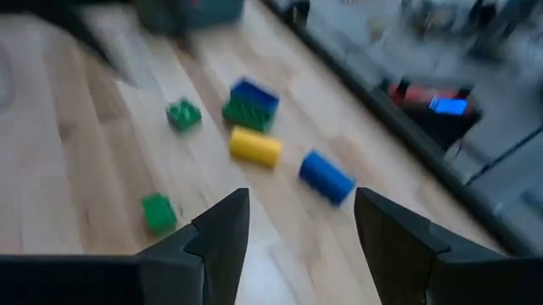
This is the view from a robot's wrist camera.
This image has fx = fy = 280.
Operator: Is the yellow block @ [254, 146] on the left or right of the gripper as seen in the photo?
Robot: That's left.
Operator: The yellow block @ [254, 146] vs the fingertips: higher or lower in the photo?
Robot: The yellow block @ [254, 146] is higher in the photo.
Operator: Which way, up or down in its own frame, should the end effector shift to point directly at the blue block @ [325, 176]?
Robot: Move down.
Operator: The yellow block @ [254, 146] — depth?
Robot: Close to 0.329 m.
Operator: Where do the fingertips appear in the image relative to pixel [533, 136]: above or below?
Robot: The fingertips appear below pixel [533, 136] in the image.
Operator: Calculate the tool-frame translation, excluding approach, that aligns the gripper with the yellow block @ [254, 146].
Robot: It's 0.036 m left and 0.051 m down.
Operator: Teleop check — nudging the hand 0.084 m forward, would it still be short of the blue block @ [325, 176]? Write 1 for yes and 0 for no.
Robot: 1
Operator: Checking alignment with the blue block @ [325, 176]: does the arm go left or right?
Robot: Right, that's it.
